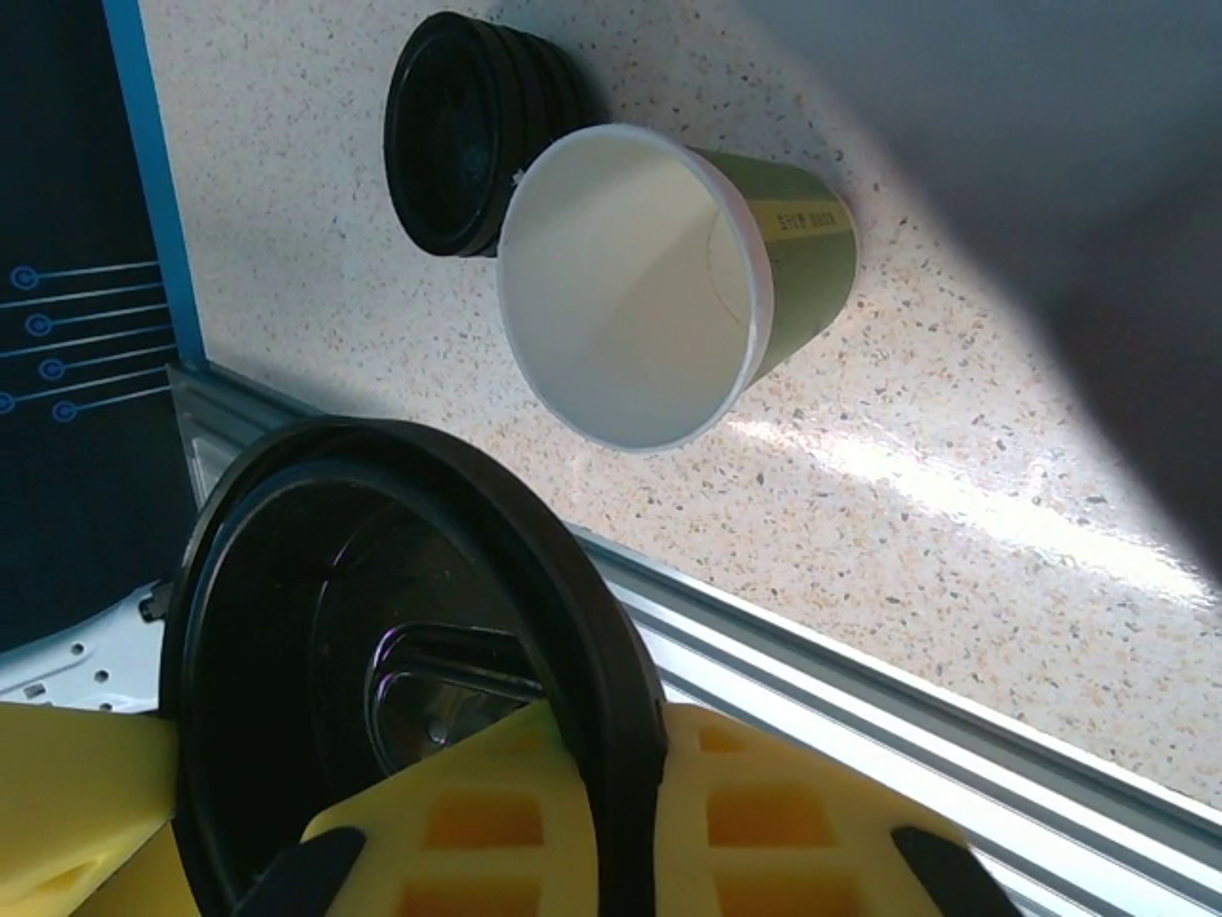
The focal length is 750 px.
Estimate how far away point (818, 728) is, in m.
0.347
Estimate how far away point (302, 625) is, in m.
0.126
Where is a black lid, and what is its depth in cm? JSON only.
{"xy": [358, 549], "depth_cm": 11.9}
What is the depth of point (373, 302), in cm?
45.2
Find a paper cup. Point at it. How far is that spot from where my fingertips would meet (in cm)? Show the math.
Where the fingertips would meet: pixel (624, 744), depth ≈ 9.3 cm
Paper cup: pixel (669, 268), depth ≈ 28.4 cm
Ahead = object depth - fingertip depth = 28.4 - 9.3 = 19.1 cm
Right of the fingertips ≈ 2.0 cm
Down from the fingertips ≈ -11.0 cm
Straight-line distance = √(ahead² + right² + down²) = √(19.1² + 2.0² + (-11.0)²) = 22.1 cm
